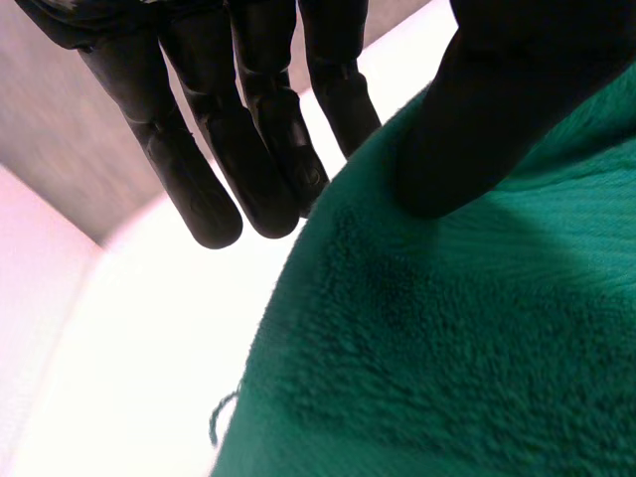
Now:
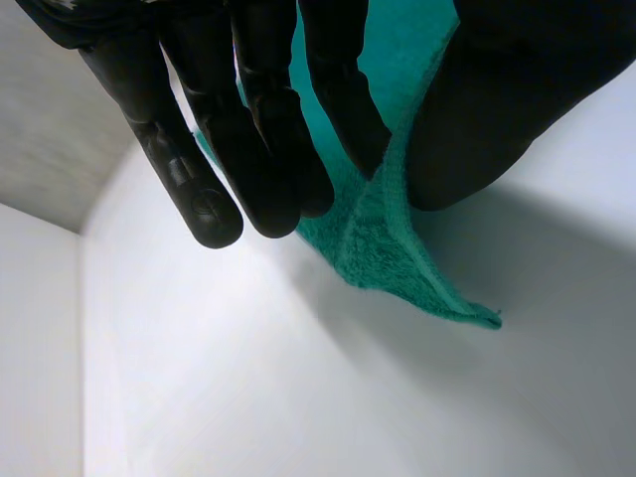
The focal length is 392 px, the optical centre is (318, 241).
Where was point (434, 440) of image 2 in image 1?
out of view
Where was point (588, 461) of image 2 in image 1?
out of view
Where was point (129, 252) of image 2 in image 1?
[138, 293]
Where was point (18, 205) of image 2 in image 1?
[56, 202]
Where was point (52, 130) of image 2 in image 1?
[113, 145]
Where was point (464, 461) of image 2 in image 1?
out of view
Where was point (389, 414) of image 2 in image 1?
out of view
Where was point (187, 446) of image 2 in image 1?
out of view
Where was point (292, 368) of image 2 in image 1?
out of view
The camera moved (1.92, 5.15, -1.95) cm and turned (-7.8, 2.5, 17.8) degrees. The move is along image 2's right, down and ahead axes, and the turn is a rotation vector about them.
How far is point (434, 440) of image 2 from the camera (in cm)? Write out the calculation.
In image 1: out of view, so can't triangulate
Depth ≈ 14.9 cm
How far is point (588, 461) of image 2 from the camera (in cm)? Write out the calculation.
In image 1: out of view, so can't triangulate
Depth ≈ 11.7 cm
